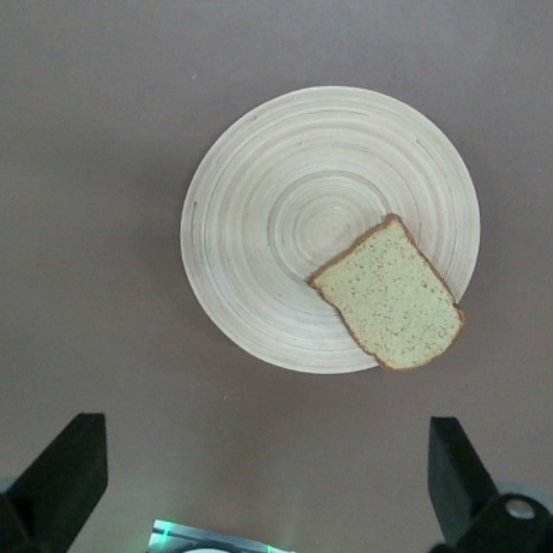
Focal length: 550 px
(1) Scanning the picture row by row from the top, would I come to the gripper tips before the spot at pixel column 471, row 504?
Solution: yes
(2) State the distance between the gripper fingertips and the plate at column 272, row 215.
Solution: 0.413 m
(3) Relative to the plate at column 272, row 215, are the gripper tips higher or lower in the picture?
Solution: lower
